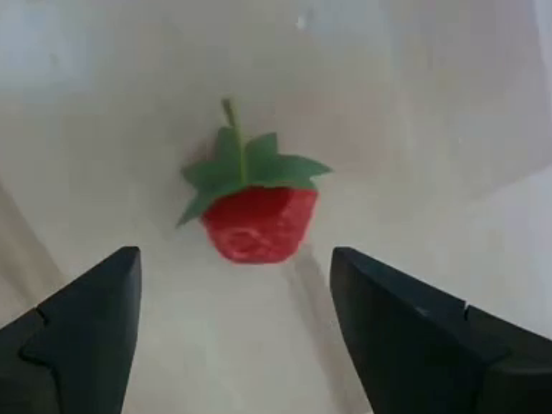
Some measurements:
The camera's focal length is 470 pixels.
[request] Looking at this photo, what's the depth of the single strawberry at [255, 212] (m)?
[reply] 0.122
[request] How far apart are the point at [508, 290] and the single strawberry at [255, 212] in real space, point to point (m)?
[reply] 0.114
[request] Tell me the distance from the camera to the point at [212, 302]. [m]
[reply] 0.157
